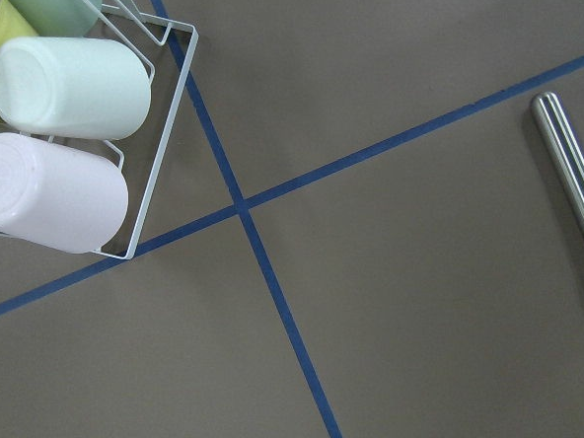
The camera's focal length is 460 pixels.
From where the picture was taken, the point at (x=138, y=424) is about 40.5cm away.
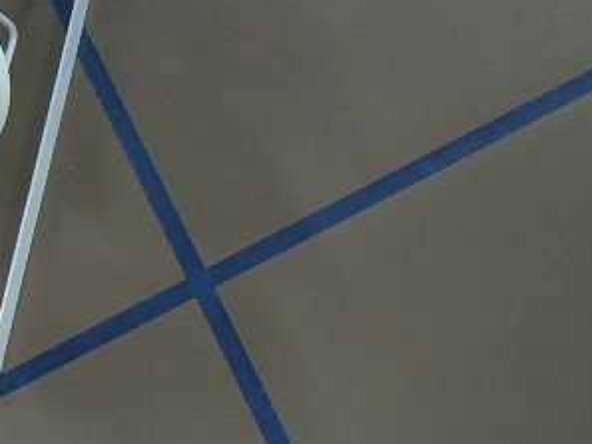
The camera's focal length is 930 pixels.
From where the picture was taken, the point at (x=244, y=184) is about 44.0cm away.
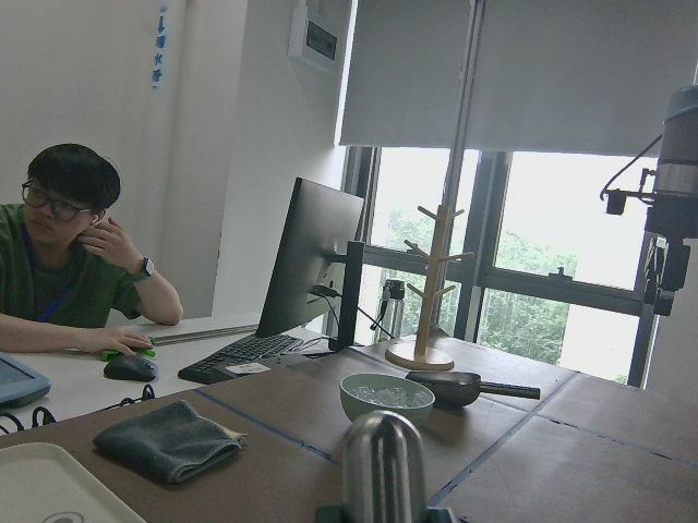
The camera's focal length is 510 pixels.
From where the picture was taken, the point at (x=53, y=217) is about 107.1cm away.
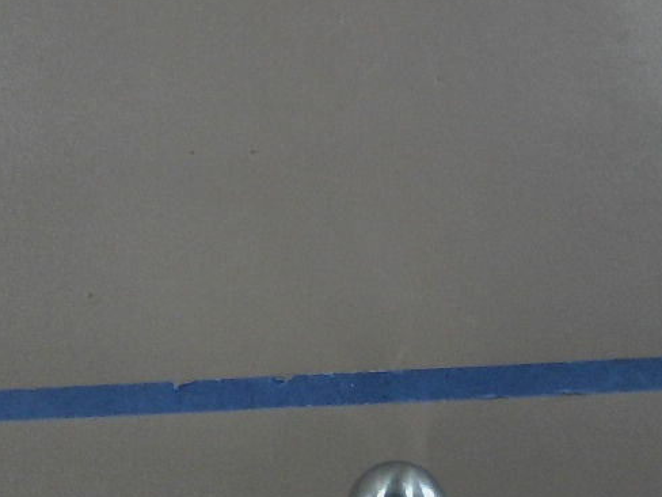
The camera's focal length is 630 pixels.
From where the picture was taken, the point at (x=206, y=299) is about 20.5cm away.
